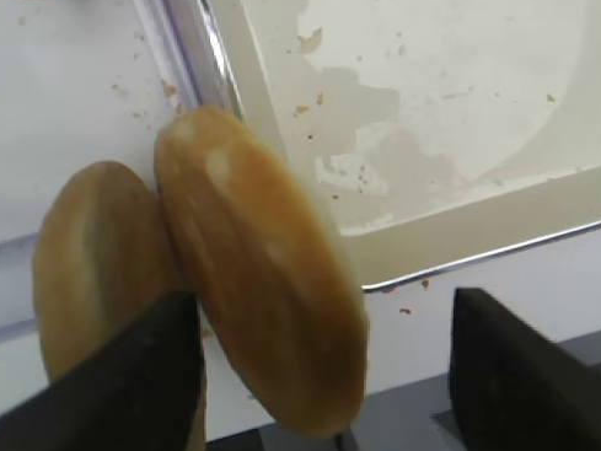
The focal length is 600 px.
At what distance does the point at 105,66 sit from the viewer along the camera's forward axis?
0.193m

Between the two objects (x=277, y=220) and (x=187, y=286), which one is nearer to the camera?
(x=277, y=220)

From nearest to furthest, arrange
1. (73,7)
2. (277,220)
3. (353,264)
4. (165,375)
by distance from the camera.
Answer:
1. (165,375)
2. (277,220)
3. (73,7)
4. (353,264)

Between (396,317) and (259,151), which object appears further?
(396,317)

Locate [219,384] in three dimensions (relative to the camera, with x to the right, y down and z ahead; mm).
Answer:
(-31, 61, 240)

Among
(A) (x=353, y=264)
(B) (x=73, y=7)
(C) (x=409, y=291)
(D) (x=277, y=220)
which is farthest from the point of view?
(C) (x=409, y=291)

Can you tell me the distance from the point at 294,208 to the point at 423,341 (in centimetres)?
13.2

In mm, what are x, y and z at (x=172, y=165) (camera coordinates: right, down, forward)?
(-33, -15, 154)

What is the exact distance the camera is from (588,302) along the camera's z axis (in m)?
0.238

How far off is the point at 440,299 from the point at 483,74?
3.42 inches

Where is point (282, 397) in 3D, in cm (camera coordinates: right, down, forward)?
(-0.5, 4.3, 15.4)

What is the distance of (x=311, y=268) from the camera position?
12.7 cm

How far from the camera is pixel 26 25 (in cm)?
18.7

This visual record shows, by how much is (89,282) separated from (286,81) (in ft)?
0.323

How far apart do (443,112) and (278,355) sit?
0.346 ft

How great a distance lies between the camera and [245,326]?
157 millimetres

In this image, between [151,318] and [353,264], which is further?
[353,264]

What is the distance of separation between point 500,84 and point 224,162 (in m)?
0.113

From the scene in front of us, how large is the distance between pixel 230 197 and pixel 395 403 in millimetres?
404

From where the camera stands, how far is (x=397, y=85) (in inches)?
7.86

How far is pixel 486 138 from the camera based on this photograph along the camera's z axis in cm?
20.8

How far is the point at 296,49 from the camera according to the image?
0.193m

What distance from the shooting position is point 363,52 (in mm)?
195
